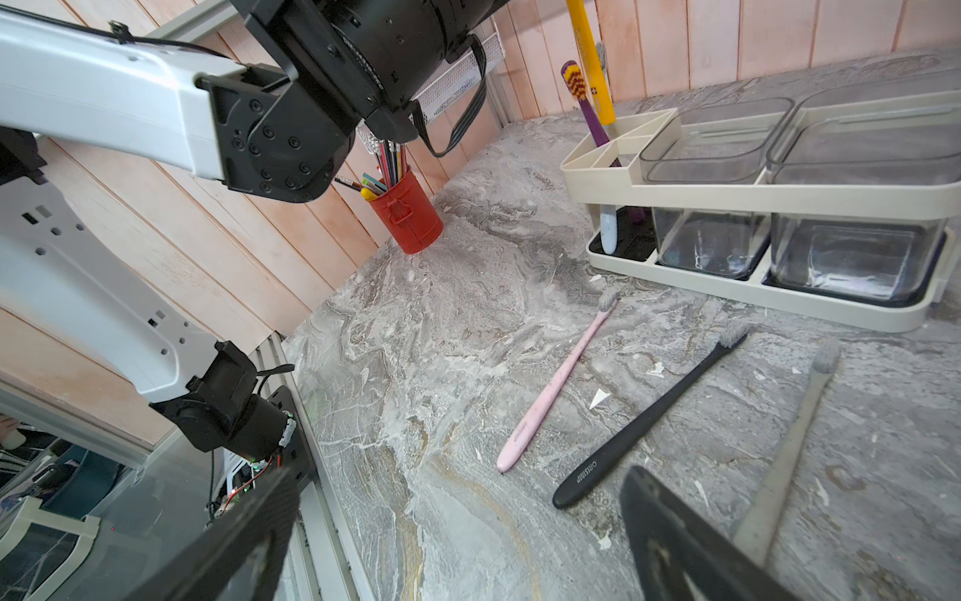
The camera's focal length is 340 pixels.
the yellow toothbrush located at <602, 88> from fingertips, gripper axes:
0.119 meters right, then 0.108 meters up, then 0.271 meters forward
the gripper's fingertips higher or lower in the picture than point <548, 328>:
lower
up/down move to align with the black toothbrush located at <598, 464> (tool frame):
0.118 meters down
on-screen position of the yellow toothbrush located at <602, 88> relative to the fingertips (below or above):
above
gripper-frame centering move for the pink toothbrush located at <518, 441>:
0.046 meters right, then 0.138 meters down
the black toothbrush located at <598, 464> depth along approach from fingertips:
0.102 meters
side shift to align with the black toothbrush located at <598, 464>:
0.097 meters right
